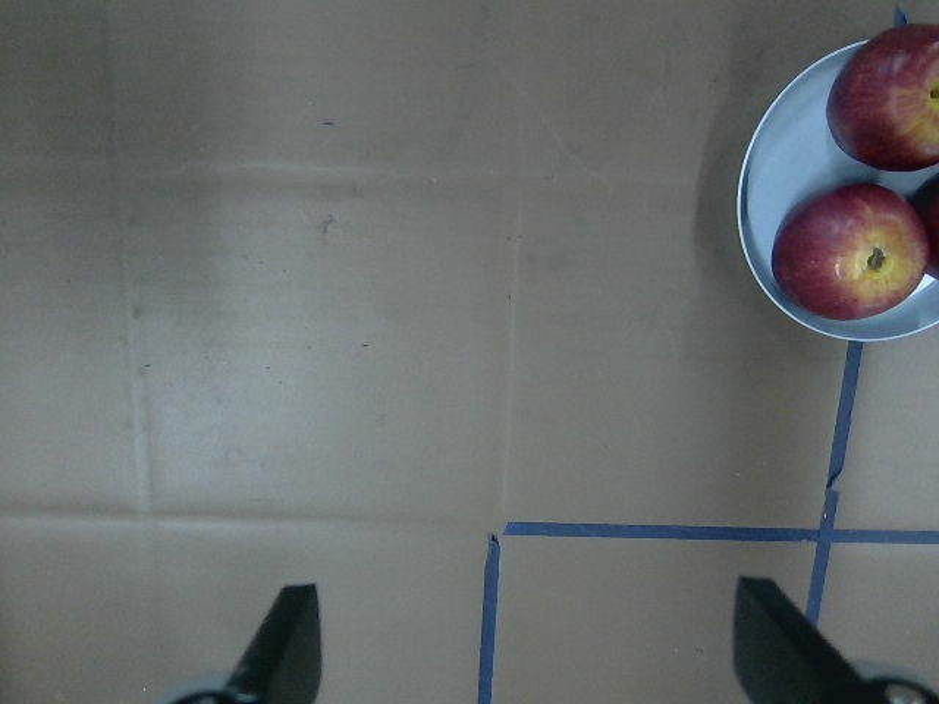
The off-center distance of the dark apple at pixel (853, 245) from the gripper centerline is 0.20 m right.
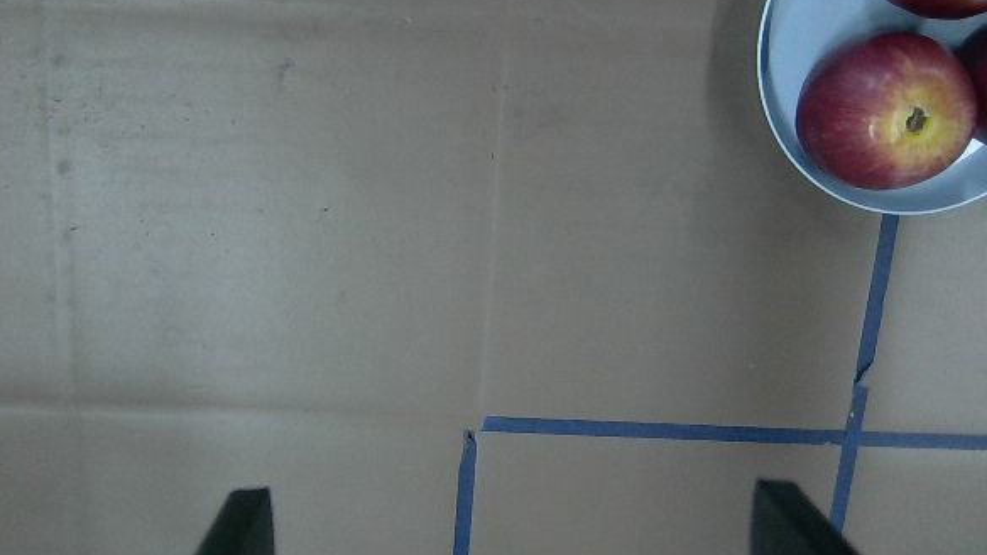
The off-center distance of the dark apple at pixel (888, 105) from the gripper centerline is 0.20 m right.
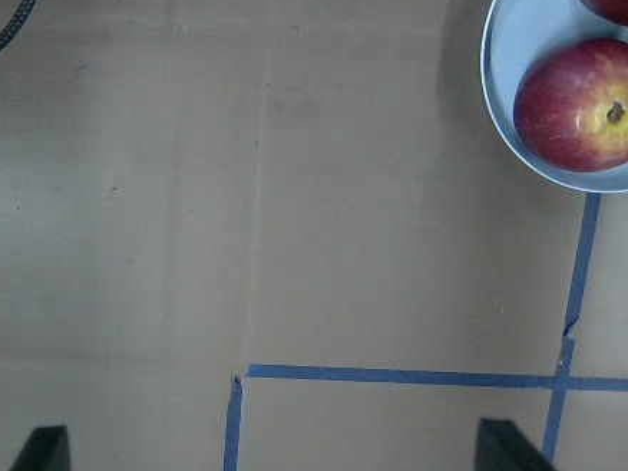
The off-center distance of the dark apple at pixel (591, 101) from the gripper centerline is 0.20 m right.
